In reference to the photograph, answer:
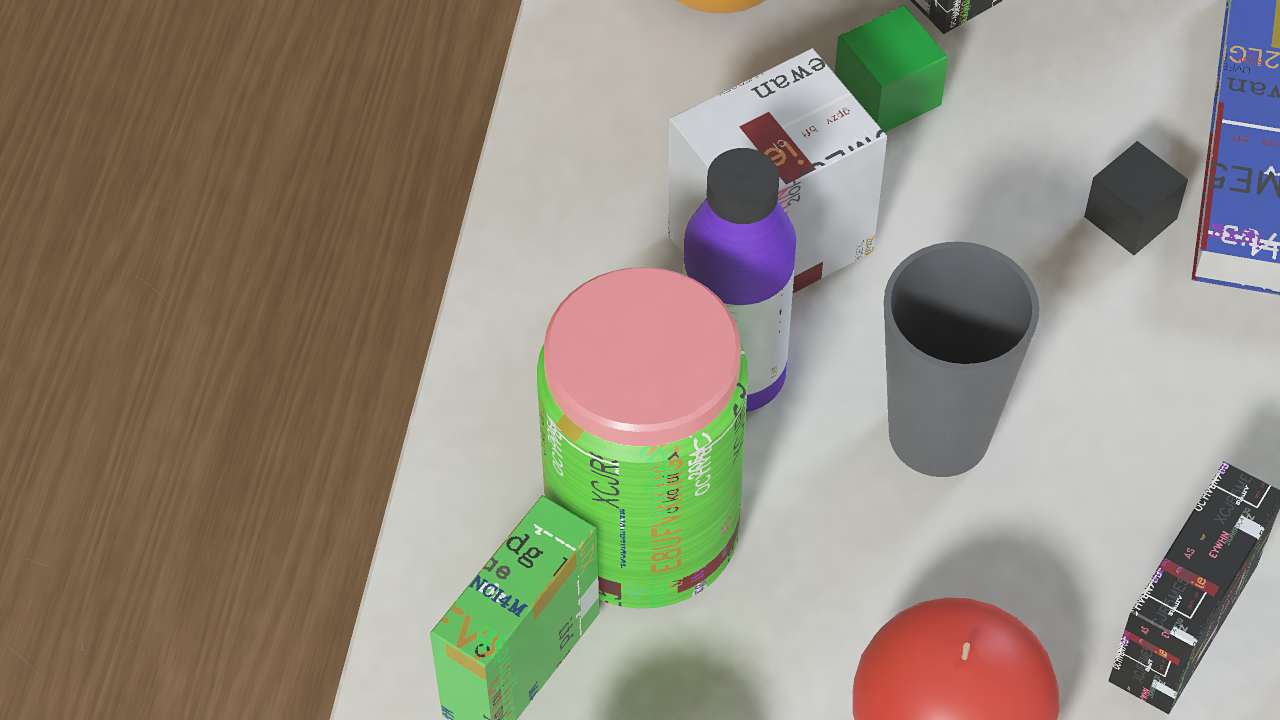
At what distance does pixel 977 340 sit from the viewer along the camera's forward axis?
1194 millimetres

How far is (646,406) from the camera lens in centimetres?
105.6

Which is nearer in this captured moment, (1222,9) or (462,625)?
(462,625)

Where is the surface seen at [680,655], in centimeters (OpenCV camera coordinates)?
(1.7, 12.7, 116.2)

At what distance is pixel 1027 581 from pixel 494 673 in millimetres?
248

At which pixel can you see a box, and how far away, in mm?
[806, 154], 1196 mm

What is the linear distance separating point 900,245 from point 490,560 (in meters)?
0.292

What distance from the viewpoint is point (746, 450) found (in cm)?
121.8

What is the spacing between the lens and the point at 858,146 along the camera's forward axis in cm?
119.8

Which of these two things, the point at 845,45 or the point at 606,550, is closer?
the point at 606,550

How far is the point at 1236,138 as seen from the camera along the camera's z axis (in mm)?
1282

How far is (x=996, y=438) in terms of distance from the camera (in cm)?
122.1

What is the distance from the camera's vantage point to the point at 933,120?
1321mm

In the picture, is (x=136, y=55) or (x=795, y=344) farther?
(x=136, y=55)

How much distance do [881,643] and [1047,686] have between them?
6.9 centimetres

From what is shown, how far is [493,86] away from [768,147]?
43.24 inches

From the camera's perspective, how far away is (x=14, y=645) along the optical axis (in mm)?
1987

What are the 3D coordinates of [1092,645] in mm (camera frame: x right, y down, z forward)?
(195, 123, 1164)
